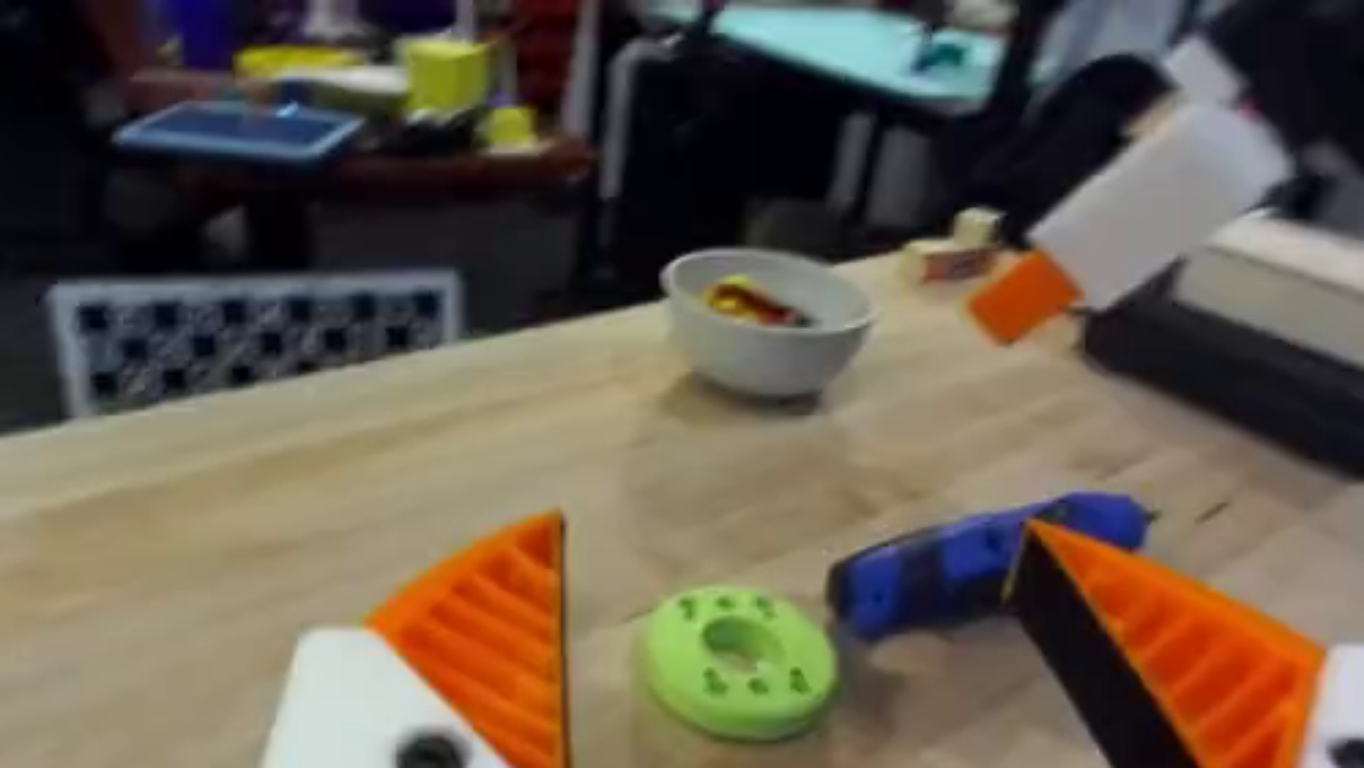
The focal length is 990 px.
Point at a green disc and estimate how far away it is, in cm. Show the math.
Pixel: (739, 670)
Edge pixels: (640, 664), (835, 664)
Size in the image = 835 - 640 = 195 px
True size ~ 9.0 cm
Distance from the camera = focal length * true size / size in the image = 990 * 9.0 / 195 = 45.7 cm
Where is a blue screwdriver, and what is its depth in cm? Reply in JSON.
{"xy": [922, 578], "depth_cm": 50.2}
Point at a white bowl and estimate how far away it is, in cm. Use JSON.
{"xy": [764, 359], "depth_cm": 66.6}
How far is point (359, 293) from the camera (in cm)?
156.1
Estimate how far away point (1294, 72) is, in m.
0.29
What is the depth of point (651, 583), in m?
0.53
